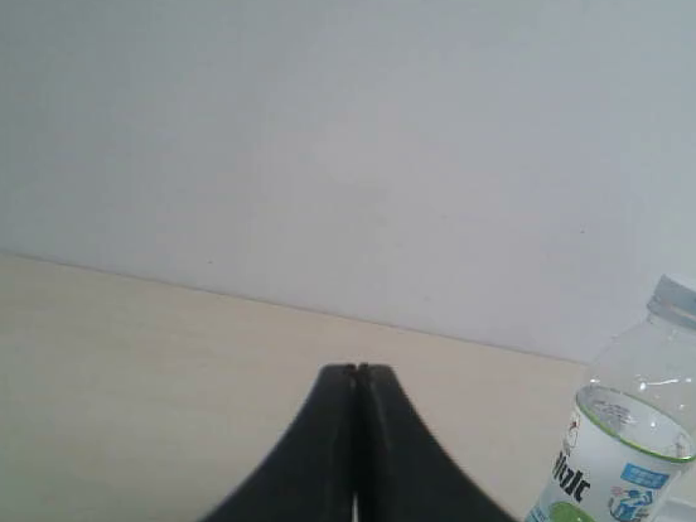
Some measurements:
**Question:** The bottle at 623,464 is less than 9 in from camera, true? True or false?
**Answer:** False.

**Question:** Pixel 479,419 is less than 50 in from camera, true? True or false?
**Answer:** True.

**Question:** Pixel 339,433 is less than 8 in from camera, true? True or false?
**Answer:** True.

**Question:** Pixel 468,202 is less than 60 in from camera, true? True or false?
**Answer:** True.

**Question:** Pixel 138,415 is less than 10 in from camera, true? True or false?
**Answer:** False.

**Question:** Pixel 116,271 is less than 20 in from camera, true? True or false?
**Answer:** False.

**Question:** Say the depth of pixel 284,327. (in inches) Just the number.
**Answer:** 26.5

